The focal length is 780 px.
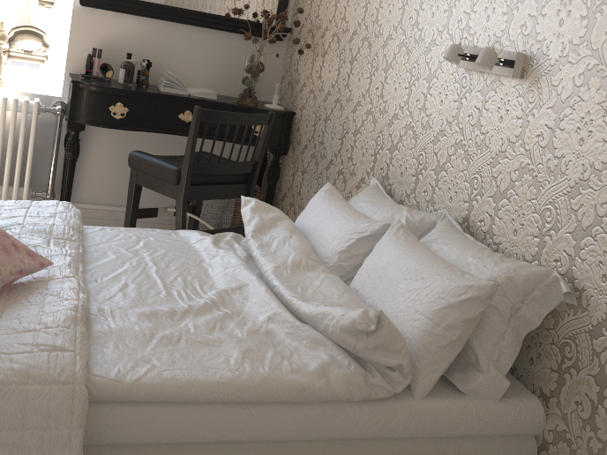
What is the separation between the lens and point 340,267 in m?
2.39

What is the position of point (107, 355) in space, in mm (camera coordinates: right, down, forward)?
(-407, 265, 1668)

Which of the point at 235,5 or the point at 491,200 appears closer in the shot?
the point at 491,200

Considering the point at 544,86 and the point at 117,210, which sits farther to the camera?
the point at 117,210

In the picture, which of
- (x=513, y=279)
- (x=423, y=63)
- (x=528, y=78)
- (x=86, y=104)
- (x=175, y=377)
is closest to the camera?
(x=175, y=377)

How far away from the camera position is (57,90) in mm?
4197

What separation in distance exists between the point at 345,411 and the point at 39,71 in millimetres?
3048

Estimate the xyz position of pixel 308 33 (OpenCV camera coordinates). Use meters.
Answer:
(0.02, -0.99, 3.91)

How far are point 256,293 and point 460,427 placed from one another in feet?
2.03

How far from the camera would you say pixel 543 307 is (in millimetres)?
1924

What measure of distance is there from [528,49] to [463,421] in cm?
101

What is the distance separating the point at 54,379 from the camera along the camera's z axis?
1489 mm

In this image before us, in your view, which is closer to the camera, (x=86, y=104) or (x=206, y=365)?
(x=206, y=365)

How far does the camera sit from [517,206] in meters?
2.12

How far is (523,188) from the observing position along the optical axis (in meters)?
2.10

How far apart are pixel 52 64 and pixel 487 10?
103 inches

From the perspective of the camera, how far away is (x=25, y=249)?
6.19ft

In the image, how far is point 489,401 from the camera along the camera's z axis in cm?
189

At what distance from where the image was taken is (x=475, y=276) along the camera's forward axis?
1.99 metres

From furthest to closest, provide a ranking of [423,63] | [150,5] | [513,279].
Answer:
[150,5]
[423,63]
[513,279]

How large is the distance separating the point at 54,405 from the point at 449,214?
51.7 inches

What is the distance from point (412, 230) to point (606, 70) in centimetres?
84

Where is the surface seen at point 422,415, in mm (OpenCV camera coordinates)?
(275, 433, 1825)
